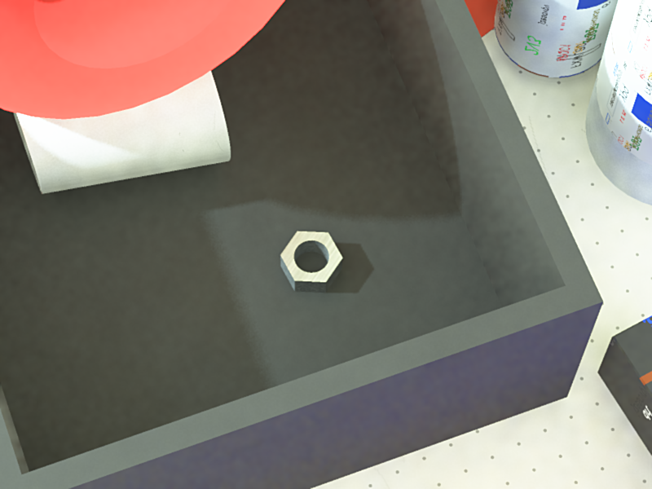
how wide would u say the nut located at x=316, y=245 is
Give it in cm. Digits only. -> 2.9
